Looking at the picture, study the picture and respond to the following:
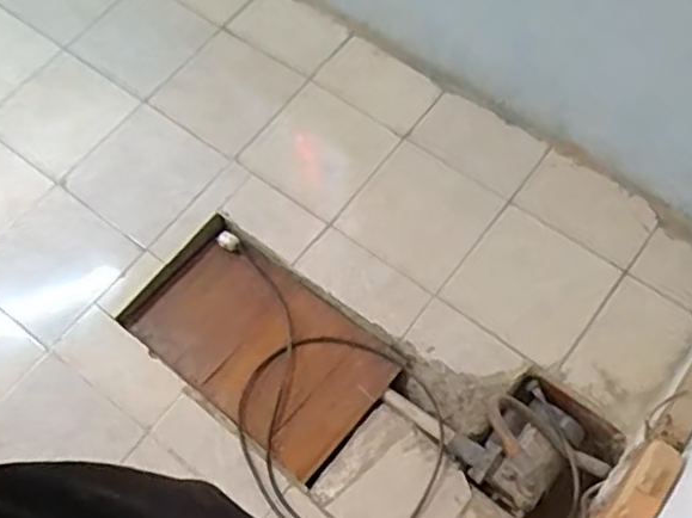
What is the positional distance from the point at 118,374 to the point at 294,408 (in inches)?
14.29

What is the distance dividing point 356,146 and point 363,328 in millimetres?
478

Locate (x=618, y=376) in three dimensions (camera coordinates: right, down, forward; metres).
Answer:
(0.570, 0.246, 1.498)

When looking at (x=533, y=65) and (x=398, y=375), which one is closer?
(x=398, y=375)

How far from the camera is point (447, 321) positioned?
1545 mm

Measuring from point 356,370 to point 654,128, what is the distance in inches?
34.96

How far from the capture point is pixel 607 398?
1.479 m

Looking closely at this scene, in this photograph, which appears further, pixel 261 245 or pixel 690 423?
pixel 261 245

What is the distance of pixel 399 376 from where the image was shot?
1.490 metres

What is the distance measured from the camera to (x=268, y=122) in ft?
5.903

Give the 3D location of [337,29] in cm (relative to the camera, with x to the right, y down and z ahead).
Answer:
(-2.2, -59.1, 184.6)

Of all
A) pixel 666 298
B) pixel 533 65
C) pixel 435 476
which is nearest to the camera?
pixel 435 476

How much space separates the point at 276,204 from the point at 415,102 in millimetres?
447

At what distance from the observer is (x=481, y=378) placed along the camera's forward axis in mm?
1484

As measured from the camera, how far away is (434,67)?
6.014 feet

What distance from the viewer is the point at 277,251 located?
1584 mm

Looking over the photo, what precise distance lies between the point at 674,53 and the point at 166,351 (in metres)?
1.278

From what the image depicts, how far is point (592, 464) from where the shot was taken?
4.689ft

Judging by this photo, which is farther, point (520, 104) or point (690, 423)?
point (520, 104)

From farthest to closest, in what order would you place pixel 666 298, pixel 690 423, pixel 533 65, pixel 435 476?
pixel 533 65 > pixel 666 298 > pixel 435 476 > pixel 690 423

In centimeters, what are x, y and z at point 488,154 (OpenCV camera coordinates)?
(35.0, -25.7, 176.5)

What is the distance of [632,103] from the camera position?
1.671 metres

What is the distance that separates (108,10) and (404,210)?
907 mm
